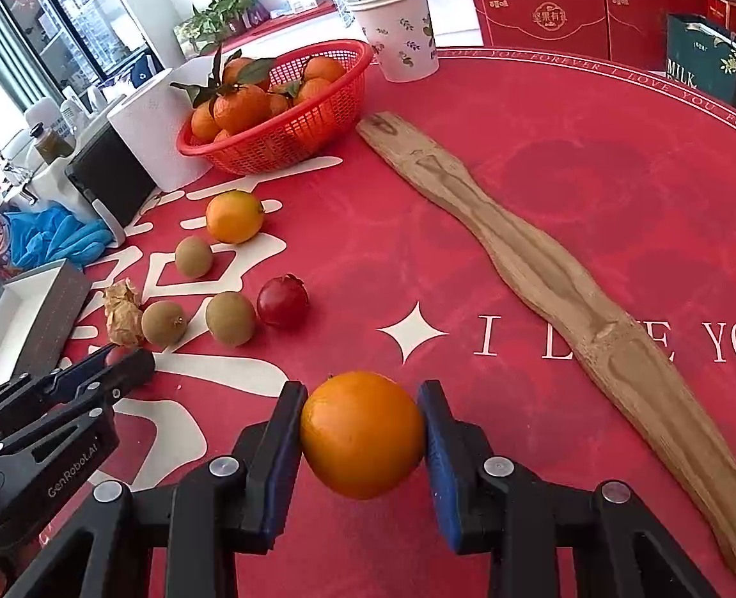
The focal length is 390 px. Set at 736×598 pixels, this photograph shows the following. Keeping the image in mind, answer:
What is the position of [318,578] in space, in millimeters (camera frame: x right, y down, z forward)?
(-17, 100, 115)

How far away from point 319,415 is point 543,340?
3.62 inches

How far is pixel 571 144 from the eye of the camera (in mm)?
198

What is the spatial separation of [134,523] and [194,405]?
12.1cm

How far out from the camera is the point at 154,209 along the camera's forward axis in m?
0.326

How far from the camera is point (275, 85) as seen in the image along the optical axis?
322 millimetres

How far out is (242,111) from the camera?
0.243 m

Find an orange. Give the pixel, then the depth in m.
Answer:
(362,433), 0.094 m

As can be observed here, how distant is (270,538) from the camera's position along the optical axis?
0.218ft

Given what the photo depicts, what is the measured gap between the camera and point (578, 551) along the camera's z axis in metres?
0.064

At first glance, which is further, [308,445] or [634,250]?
[634,250]

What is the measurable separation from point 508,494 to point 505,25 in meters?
1.305

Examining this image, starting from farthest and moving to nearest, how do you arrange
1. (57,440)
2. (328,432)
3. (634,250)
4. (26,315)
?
(26,315) → (634,250) → (57,440) → (328,432)

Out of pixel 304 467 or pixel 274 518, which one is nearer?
pixel 274 518

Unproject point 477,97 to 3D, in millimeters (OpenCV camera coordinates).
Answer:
(82, -149, 257)

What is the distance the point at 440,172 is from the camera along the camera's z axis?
0.204 meters

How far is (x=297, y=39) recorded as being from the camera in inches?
53.36

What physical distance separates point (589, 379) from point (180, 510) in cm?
13.4

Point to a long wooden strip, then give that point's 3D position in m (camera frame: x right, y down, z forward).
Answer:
(582, 301), at (0.082, 0.001, 0.135)
